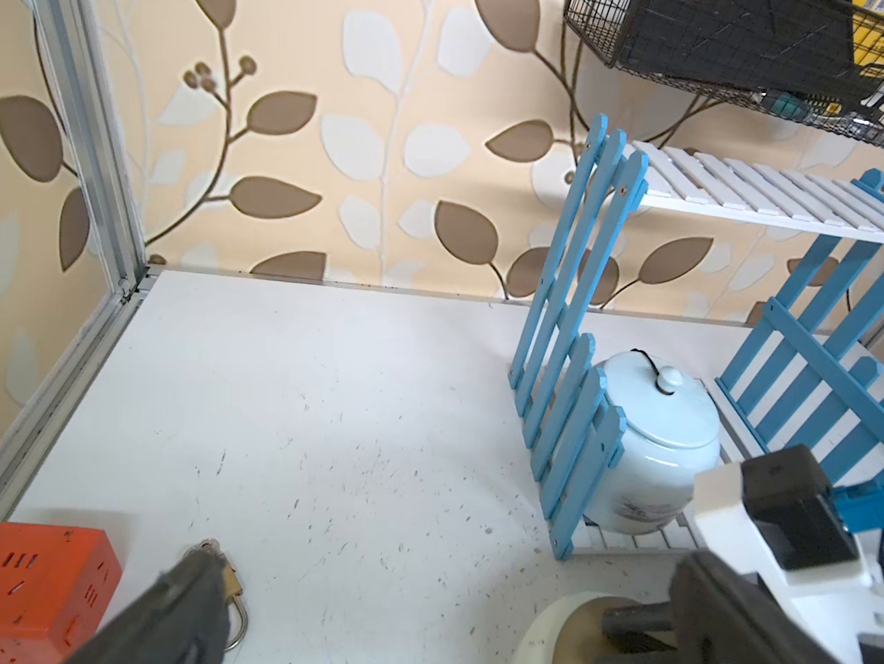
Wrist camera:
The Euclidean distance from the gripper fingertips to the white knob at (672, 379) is 327 mm.
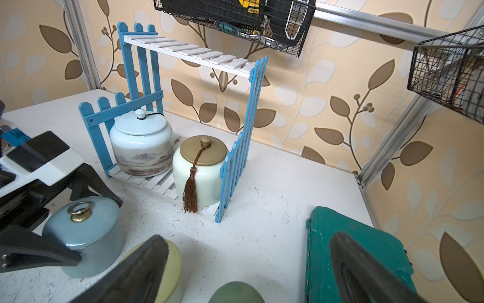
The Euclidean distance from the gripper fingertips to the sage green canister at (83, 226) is 276 mm.
